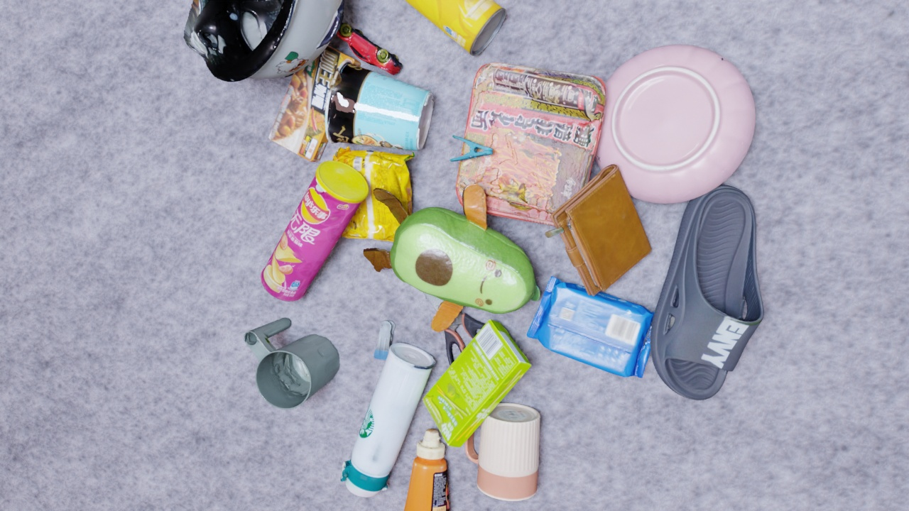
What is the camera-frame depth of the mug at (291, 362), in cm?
92.8
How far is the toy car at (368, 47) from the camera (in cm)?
86.8
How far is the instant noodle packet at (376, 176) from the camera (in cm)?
88.6
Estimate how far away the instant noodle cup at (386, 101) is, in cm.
85.0
